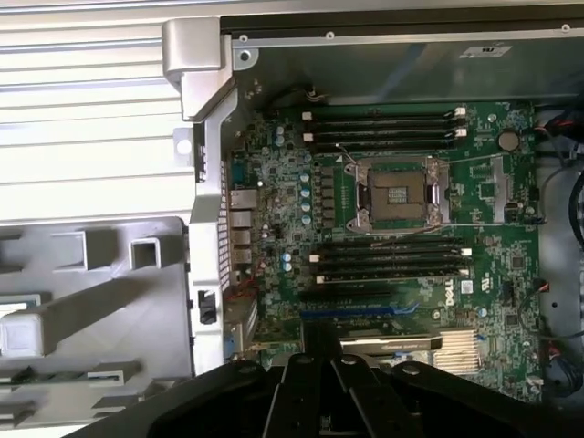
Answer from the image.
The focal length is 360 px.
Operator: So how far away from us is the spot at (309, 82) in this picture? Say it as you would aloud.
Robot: two hundred ninety-five millimetres
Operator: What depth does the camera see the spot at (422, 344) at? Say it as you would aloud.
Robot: two hundred ninety-two millimetres
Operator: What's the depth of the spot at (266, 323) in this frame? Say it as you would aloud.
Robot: three hundred sixty millimetres
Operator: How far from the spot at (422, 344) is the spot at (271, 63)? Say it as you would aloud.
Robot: two hundred forty-five millimetres
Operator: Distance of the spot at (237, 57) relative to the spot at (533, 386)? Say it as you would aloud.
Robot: four hundred seventeen millimetres
